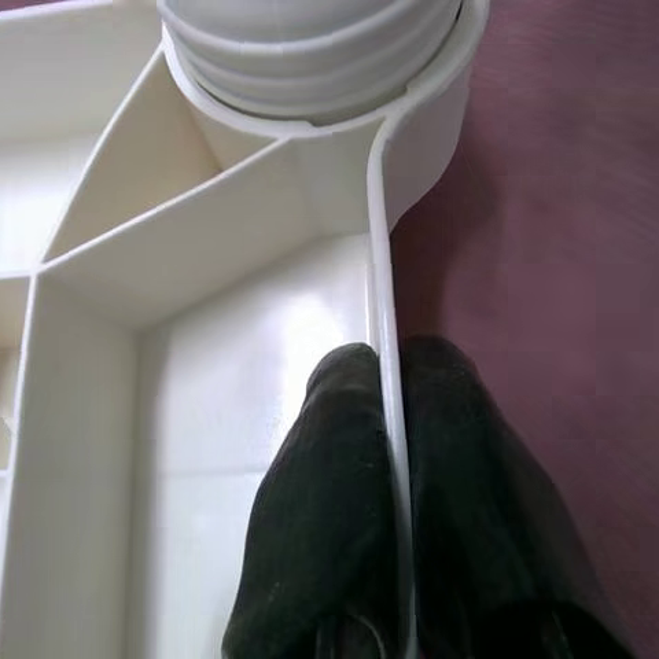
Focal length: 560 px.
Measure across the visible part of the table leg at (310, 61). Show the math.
Physical size ≈ 4.3 cm
Edges: (181, 61), (429, 61)
Size in the image = 429 - 181 = 248 px
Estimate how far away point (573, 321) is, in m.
0.12
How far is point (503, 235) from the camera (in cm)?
13.0
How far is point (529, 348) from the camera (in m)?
0.12
